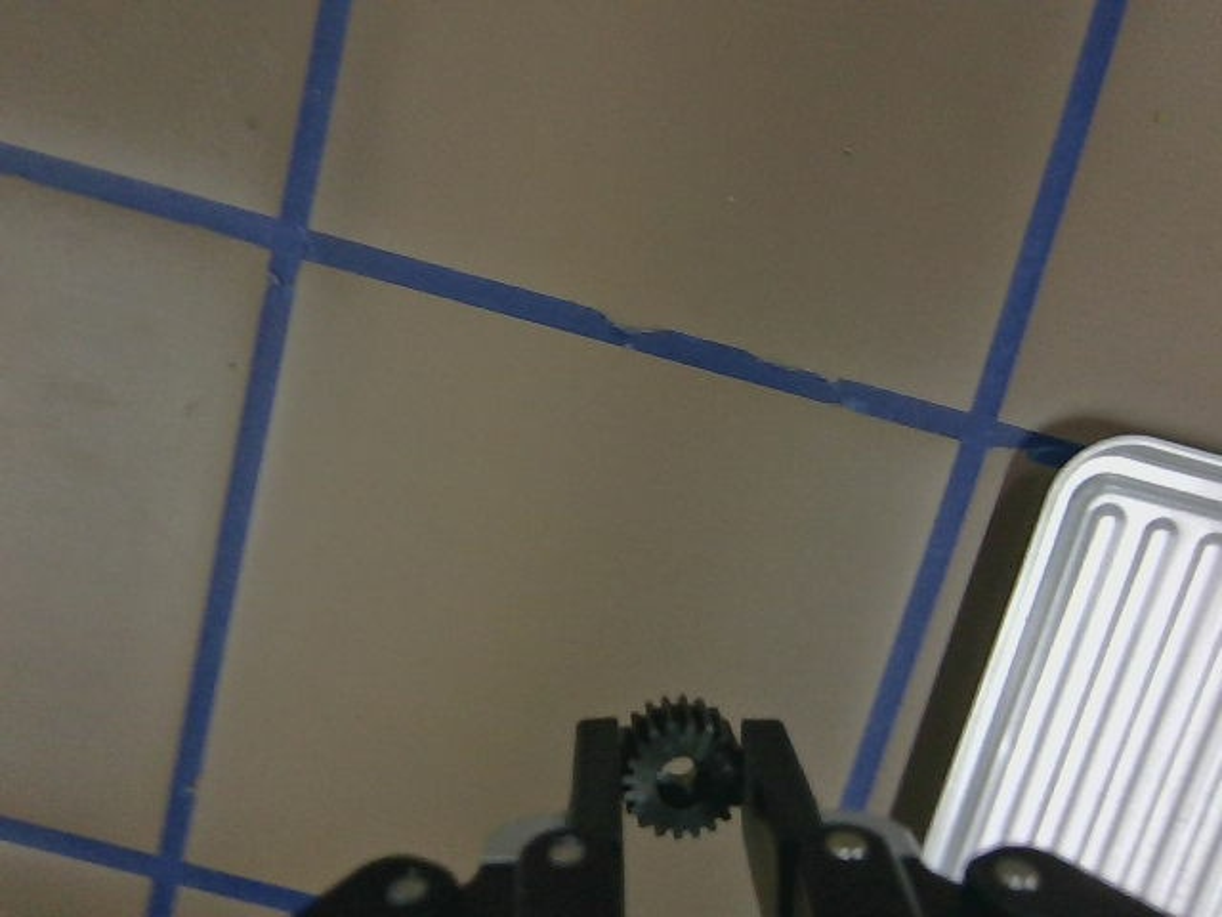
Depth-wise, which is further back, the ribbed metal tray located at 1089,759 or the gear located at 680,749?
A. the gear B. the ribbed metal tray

B

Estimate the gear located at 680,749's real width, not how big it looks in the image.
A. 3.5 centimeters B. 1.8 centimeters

B

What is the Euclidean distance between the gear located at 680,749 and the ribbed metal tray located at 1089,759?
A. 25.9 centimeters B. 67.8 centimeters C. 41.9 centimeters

A

